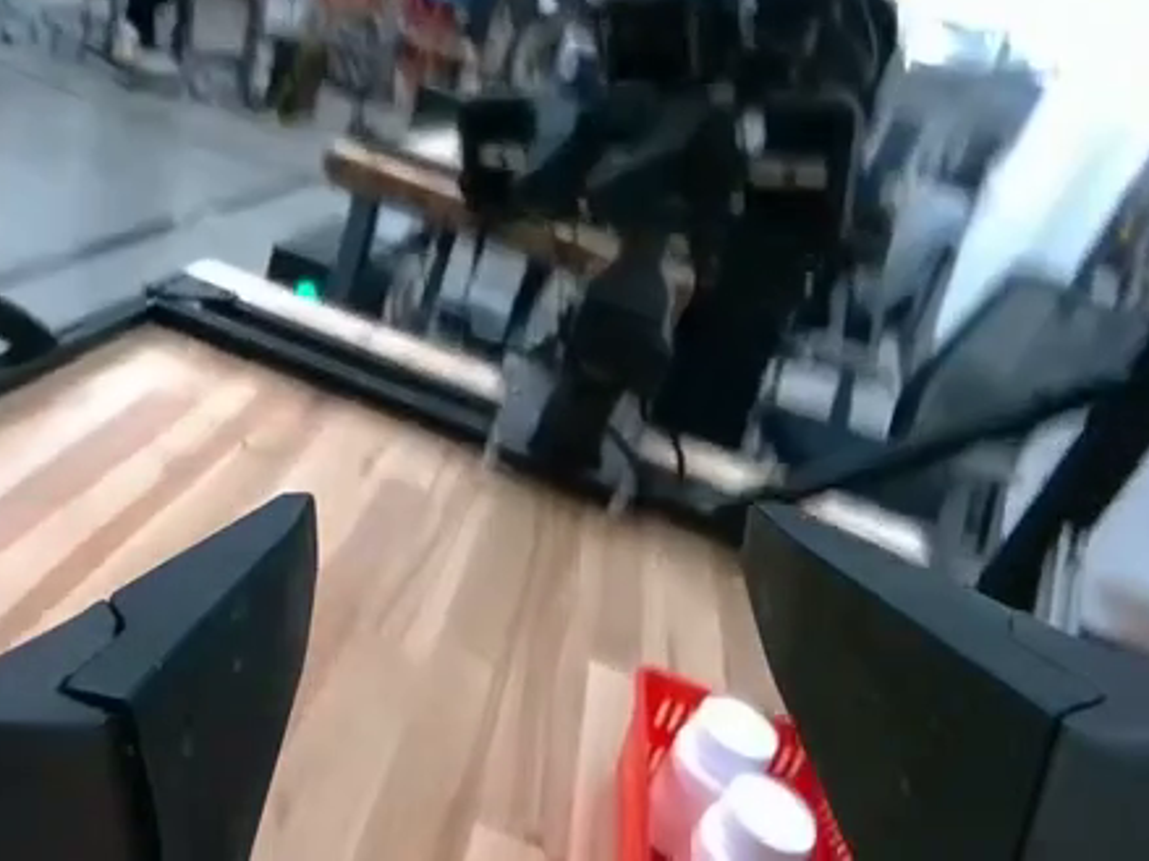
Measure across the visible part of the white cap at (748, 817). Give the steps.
Real size ≈ 4.5 cm
Endpoints: (702, 817), (812, 817)
Size in the image = 812 - 702 = 110 px
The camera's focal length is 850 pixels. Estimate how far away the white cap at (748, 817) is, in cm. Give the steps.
Depth = focal length * real size / size in the image = 850 * 4.5 / 110 = 34.8 cm
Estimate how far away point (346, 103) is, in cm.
471.1
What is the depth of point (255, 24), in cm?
463.8
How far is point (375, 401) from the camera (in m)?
0.711
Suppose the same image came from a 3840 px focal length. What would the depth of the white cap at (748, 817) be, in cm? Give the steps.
Depth = focal length * real size / size in the image = 3840 * 4.5 / 110 = 157.1 cm
